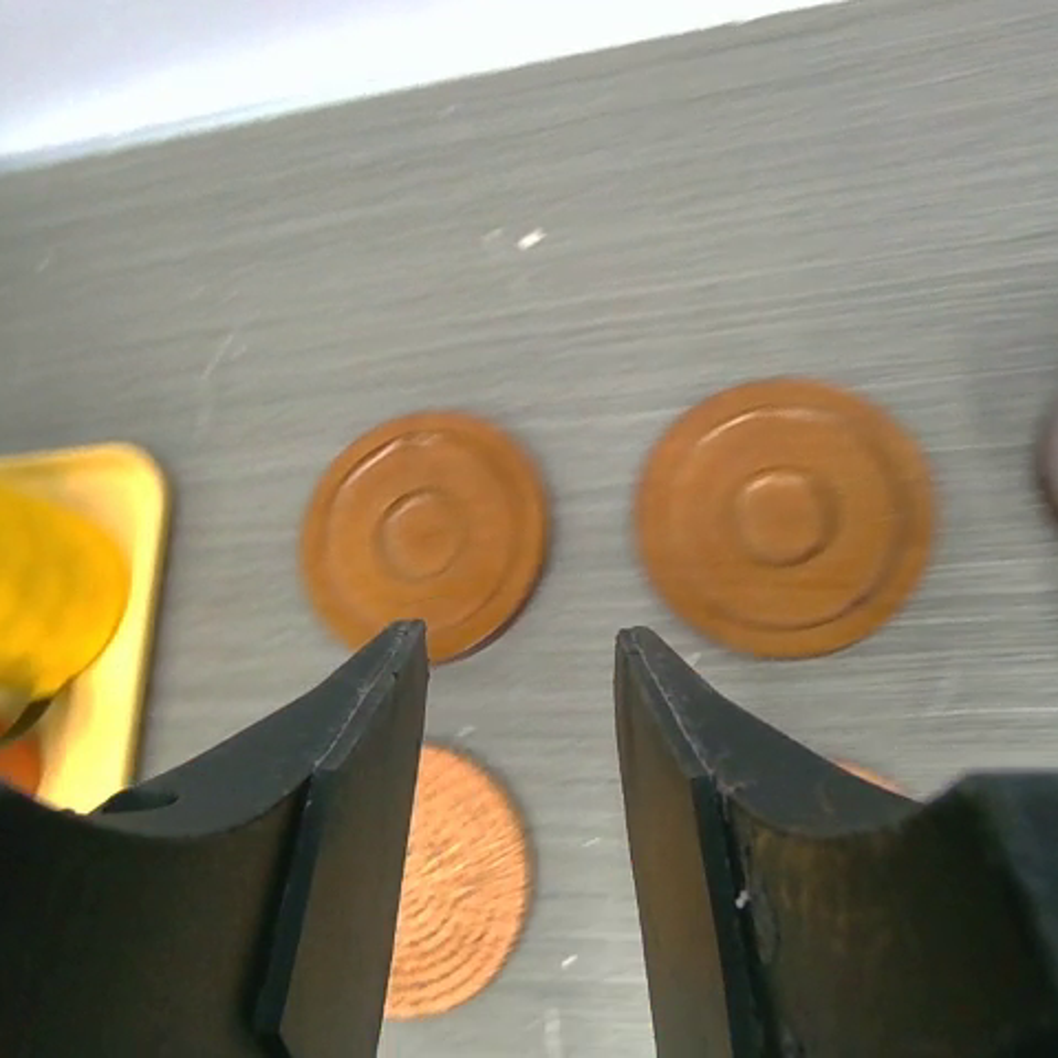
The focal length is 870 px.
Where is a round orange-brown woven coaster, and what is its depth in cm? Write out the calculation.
Location: (466, 891)
Opposite edges: (450, 1009), (483, 769)
Apparent size = sqrt((483 - 450)**2 + (1009 - 769)**2) = 242 px
Physical size ~ 8.4 cm
Distance from the camera = focal length * physical size / apparent size = 870 * 8.4 / 242 = 30.2 cm
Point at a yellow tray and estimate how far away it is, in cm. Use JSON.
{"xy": [113, 483], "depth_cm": 41.6}
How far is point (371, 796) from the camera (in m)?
0.099
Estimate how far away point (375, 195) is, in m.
0.431
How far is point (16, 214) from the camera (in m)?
0.496
